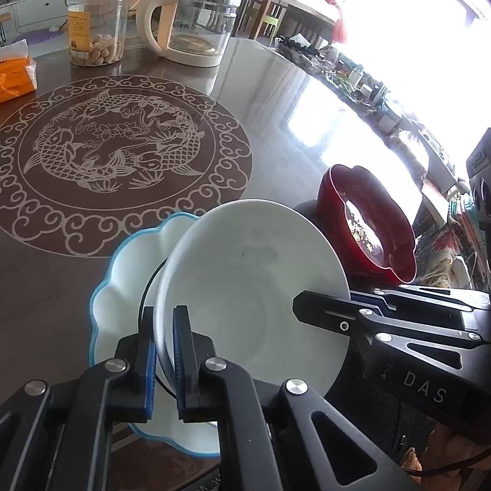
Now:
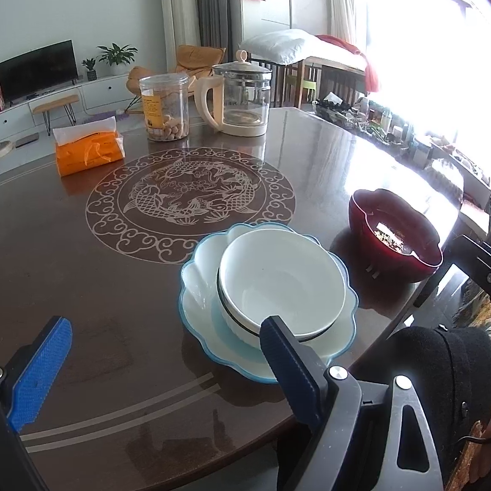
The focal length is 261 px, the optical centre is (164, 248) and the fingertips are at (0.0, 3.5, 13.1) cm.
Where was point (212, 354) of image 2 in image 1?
[140, 431]
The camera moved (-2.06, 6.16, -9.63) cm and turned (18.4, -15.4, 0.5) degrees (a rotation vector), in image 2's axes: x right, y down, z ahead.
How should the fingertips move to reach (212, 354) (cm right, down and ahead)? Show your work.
Match in image 1: (140, 431)
Lens distortion: too large to triangulate
Estimated depth ≈ 18.1 cm
Right of the camera ≈ 3.5 cm
Down from the camera ≈ 7.9 cm
From the fingertips = (right, down, depth) - fingertips = (3.5, 7.9, 18.1) - (0.0, 3.5, 13.1) = (3.5, 4.4, 5.0) cm
Would the fingertips close on that exact spot? no
